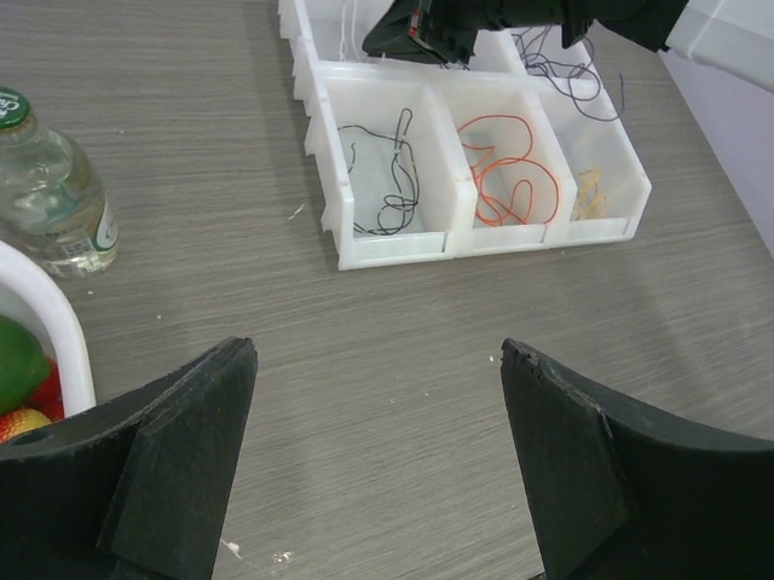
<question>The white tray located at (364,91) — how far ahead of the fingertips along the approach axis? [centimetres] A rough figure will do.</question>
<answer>~37 cm</answer>
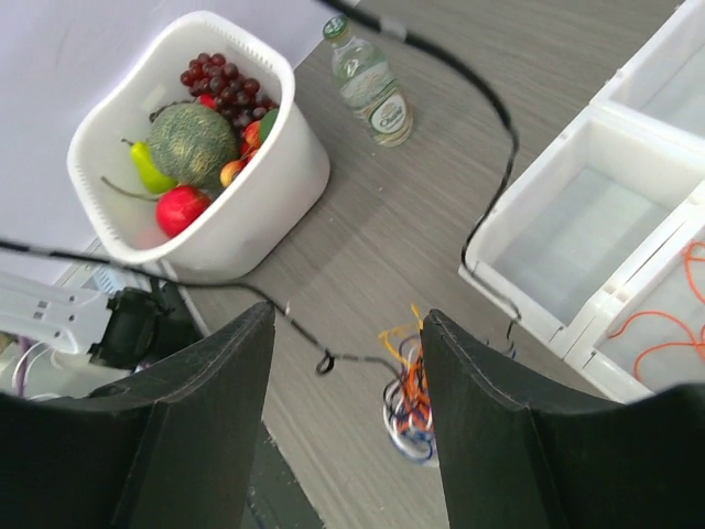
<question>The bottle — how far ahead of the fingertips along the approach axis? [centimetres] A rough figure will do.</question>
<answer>~36 cm</answer>
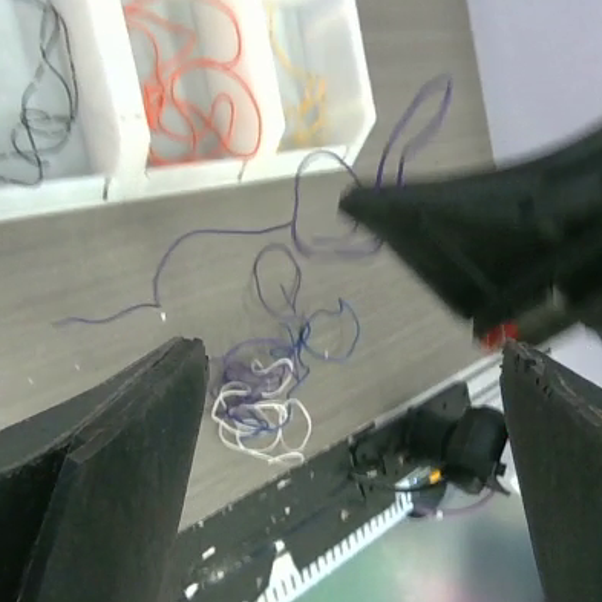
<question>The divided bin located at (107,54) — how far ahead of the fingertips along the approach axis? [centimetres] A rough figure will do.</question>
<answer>~31 cm</answer>
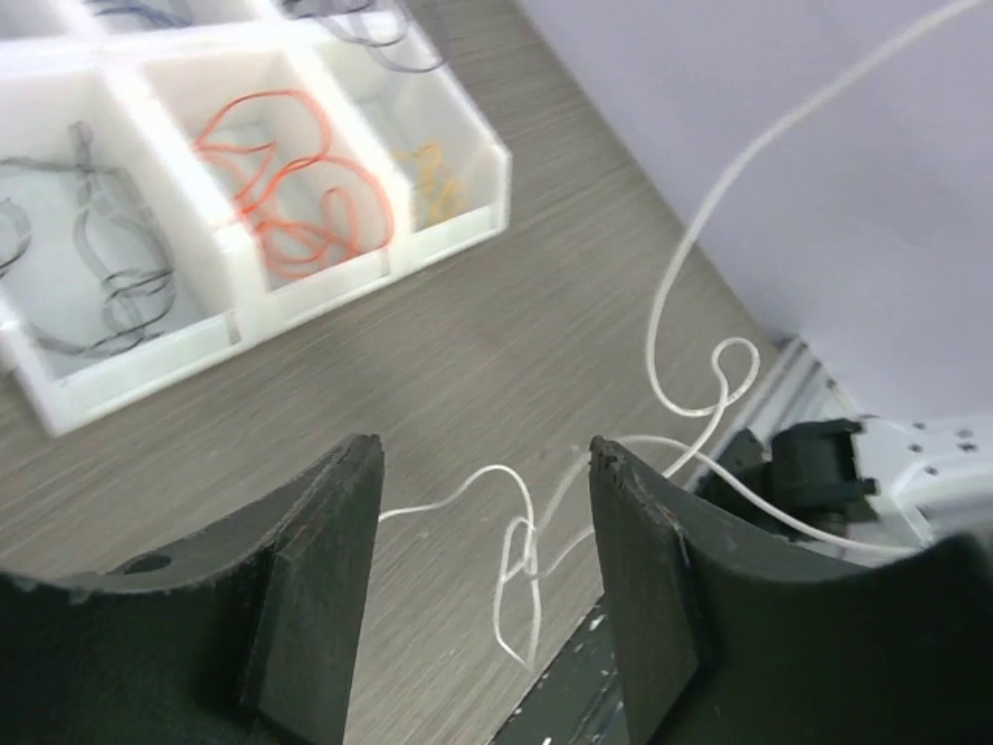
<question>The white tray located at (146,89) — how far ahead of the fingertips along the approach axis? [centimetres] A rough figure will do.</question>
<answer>~27 cm</answer>
